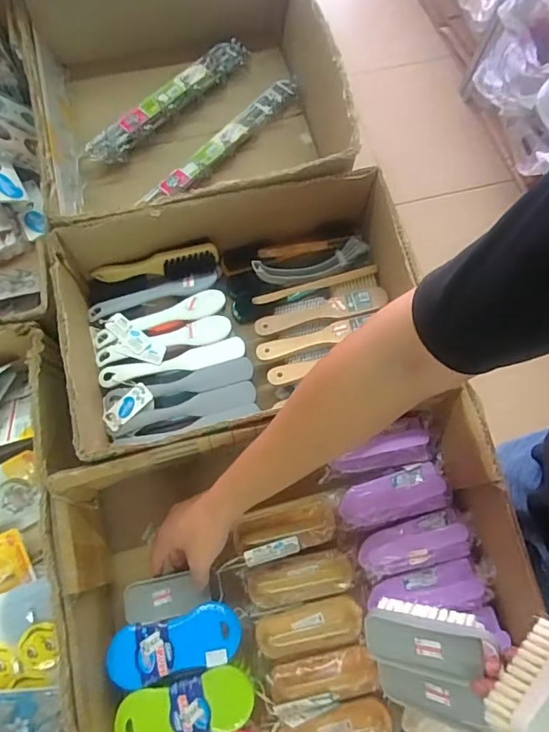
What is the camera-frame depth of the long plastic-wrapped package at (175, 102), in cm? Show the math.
Edge pixels: (89, 162), (243, 44)
Physical span across the line of sight ≈ 32.4 cm
Span in the image = √((243 − 89)² + (162 − 44)²) = 194 px
Focal length ≈ 480 px
Depth = focal length × physical span / span in the image = 480 × 32.4 / 194 = 80.2 cm
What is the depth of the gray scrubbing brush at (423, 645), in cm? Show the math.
Edge pixels: (364, 624), (498, 653)
Physical span across the line of sight ≈ 12.9 cm
Span in the image = √((498 − 364)² + (653 − 624)²) = 137 px
Depth = focal length × physical span / span in the image = 480 × 12.9 / 137 = 45.2 cm
